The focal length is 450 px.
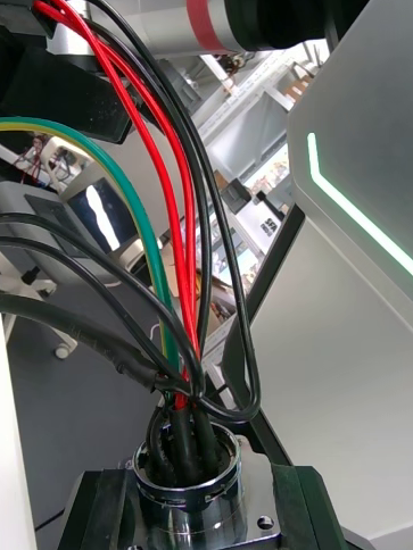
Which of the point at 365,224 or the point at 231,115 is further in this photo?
the point at 231,115

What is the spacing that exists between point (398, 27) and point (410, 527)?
0.618 feet

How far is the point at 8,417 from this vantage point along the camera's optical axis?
559 mm

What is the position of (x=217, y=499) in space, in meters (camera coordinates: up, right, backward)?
(-0.049, 0.002, -0.096)

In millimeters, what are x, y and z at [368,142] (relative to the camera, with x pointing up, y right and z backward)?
(53, 65, -179)

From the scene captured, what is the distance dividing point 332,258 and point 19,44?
0.552ft

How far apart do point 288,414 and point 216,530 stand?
11.8 centimetres

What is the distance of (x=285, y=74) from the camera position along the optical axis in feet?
8.341

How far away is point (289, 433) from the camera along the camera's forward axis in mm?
204

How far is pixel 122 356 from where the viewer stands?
0.100m

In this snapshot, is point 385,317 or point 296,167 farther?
point 296,167

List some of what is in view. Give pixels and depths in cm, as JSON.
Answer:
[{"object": "shiny flanged socket", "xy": [184, 493], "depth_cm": 9.4}]

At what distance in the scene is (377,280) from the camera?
0.556 ft

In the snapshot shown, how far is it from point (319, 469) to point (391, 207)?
0.113 meters

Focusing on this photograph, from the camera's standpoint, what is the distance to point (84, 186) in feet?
6.321

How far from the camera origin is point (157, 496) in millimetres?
96

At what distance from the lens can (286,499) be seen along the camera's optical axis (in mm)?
92

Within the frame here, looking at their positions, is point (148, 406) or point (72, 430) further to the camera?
point (148, 406)
